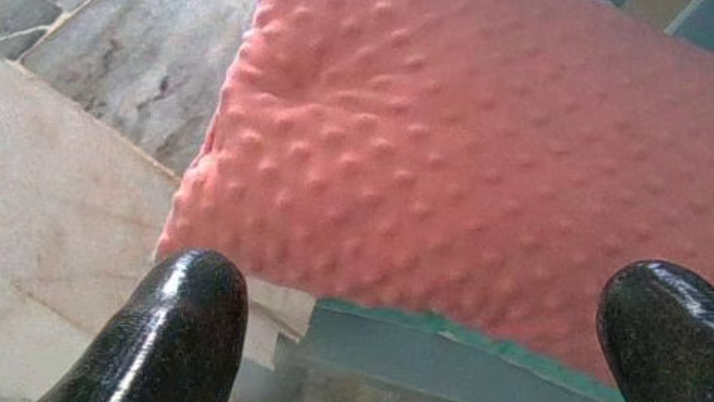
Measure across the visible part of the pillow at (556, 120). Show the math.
True size ≈ 21.1 cm
Opposite edges: (485, 333), (597, 0)
Size in the image = sqrt((597 - 485)^2 + (333 - 0)^2) = 351 px
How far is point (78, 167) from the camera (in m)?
0.729
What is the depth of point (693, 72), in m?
0.357
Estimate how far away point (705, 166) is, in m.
0.332
